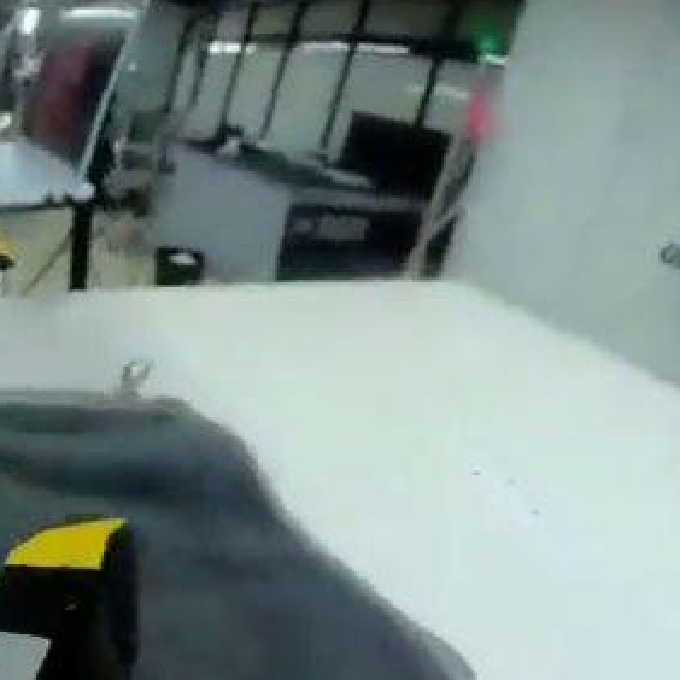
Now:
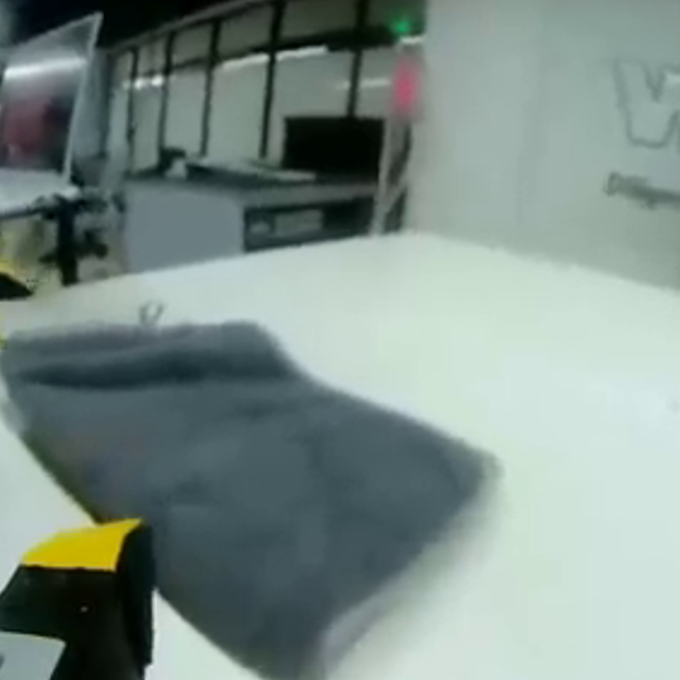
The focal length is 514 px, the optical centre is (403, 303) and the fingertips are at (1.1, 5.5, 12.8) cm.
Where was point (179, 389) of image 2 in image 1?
[140, 509]
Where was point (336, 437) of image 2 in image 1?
[301, 634]
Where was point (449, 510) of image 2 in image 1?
out of view
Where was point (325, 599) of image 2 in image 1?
out of view
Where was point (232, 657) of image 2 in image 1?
out of view
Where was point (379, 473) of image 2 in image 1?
out of view
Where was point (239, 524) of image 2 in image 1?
out of view
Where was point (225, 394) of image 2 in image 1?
[189, 529]
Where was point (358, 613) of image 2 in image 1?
out of view
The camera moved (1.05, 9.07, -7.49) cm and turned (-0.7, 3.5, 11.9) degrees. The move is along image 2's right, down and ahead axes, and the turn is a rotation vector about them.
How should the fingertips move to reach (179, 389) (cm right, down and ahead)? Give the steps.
In image 1: (140, 509)
Lens distortion: too large to triangulate
Depth ≈ 31.7 cm
Right of the camera ≈ -15.0 cm
Down from the camera ≈ 5.7 cm
Offset = (right, down, depth) - fingertips = (-15.0, 5.7, 31.7) - (1.1, 5.5, 12.8) = (-16.1, 0.2, 18.9) cm
Between the fingers? no
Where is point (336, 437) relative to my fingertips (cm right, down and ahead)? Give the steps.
In image 1: (301, 634)
Lens distortion: too large to triangulate
Depth ≈ 29.0 cm
Right of the camera ≈ -3.9 cm
Down from the camera ≈ 7.8 cm
Offset = (right, down, depth) - fingertips = (-3.9, 7.8, 29.0) - (1.1, 5.5, 12.8) = (-5.0, 2.3, 16.2) cm
Between the fingers? no
